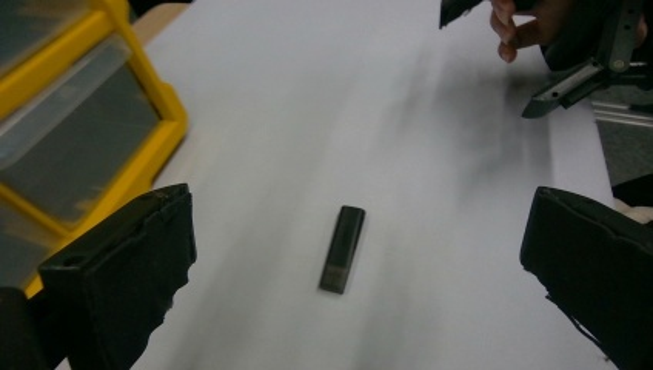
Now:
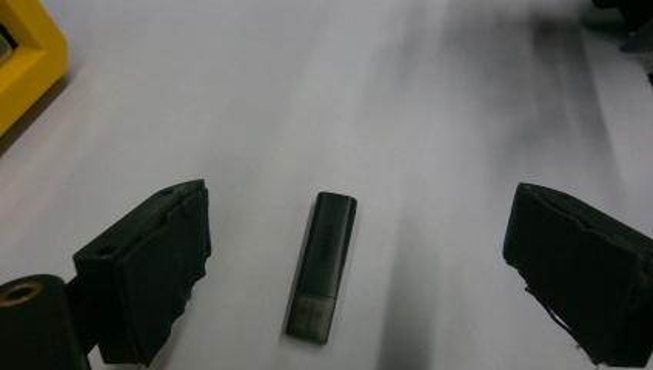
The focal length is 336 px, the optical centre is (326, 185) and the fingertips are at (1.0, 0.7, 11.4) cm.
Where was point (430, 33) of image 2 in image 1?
[427, 91]
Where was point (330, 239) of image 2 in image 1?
[347, 234]
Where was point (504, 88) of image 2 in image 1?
[479, 130]
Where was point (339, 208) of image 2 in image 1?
[354, 216]
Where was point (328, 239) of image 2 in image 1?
[346, 234]
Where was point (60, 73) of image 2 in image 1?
[182, 134]
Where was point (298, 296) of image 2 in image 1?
[327, 267]
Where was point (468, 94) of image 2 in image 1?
[452, 136]
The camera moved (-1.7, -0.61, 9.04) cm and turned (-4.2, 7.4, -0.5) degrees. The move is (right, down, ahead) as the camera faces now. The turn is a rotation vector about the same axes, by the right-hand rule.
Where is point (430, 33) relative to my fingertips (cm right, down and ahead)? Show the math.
Match in image 1: (427, 91)
Lens distortion: small
Without the rotation = (427, 91) rotated by (4.2, -7.4, 0.5) degrees = (384, 68)
Shift in x = 384 - 430 = -46 px
Pixels from centre = 384 - 326 = 58 px
Depth = (focal length * move right - pixels from centre * move ahead) / shift = (336 * (-1.7) - 58 * 9.04) / (-46) = (-571.2 - 524.32) / (-46) = -1095.52 / (-46) = 23.8 cm
Right of the camera = (x - centre x) * depth / focal length = (430 - 326) * 23.8 / 336 = 7.4 cm
Down from the camera = (y - centre y) * depth / focal length = (33 - 185) * 23.8 / 336 = -10.8 cm
From the fingertips = (right, down, depth) - fingertips = (7.4, -10.8, 23.8) - (1.0, 0.7, 11.4) = (6.4, -11.5, 12.4) cm
Between the fingers? no
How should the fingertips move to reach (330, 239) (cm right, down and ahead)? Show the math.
Match in image 1: (347, 234)
Lens distortion: small
Without the rotation = (347, 234) rotated by (4.2, -7.4, 0.5) degrees = (303, 209)
Shift in y = 209 - 239 = -30 px
Pixels from centre = 209 - 185 = 24 px
Depth = (focal length * move down - pixels from centre * move ahead) / shift = (336 * (-0.61) - 24 * 9.04) / (-30) = (-204.96 - 216.96) / (-30) = -421.92 / (-30) = 14.1 cm
Right of the camera = (x - centre x) * depth / focal length = (330 - 326) * 14.1 / 336 = 0.2 cm
Down from the camera = (y - centre y) * depth / focal length = (239 - 185) * 14.1 / 336 = 2.3 cm
From the fingertips = (right, down, depth) - fingertips = (0.2, 2.3, 14.1) - (1.0, 0.7, 11.4) = (-0.8, 1.6, 2.7) cm
Between the fingers? no
